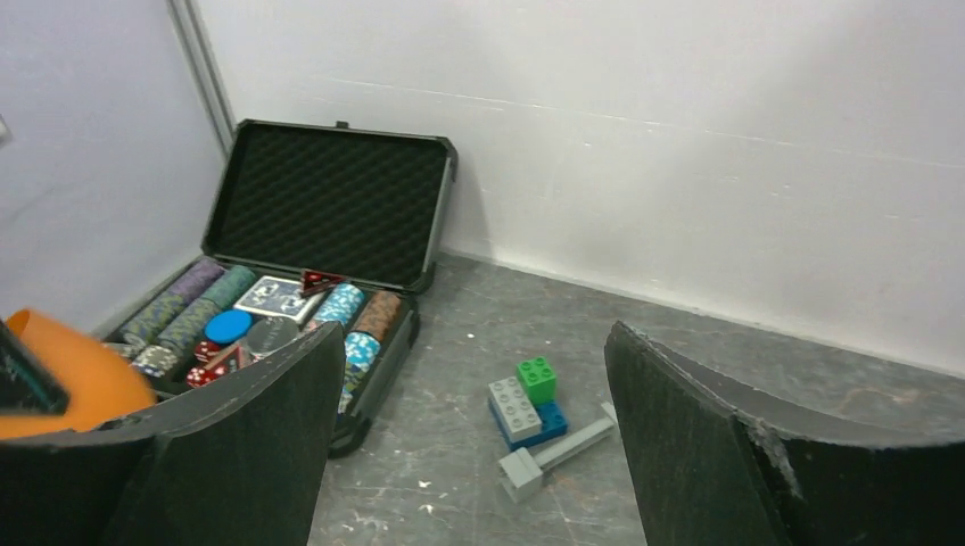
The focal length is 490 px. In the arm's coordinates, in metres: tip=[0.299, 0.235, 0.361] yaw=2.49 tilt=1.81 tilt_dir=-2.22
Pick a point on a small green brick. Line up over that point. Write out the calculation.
Small green brick: at (534, 372)
Going straight down, the gripper lands: below the image
Error right in the image: about 0.052 m
Error up in the image: about 0.234 m
Image right, in the arm's axes = (cos(yaw), sin(yaw)) = (cos(2.49), sin(2.49)) = (-0.795, 0.606)
Image up, in the arm's axes = (-sin(yaw), cos(yaw)) = (-0.606, -0.795)
Move = error right * image right + error up * image up = 0.052 * (-0.795, 0.606) + 0.234 * (-0.606, -0.795) = (-0.183, -0.155) m
Goal = tip + move = (0.299, 0.235) + (-0.183, -0.155) = (0.116, 0.080) m
Distance to move = sqrt((-0.183)^2 + (-0.155)^2) = 0.240 m
Lined up to begin with (within 0.02 m)? 0.240 >= 0.02, so no
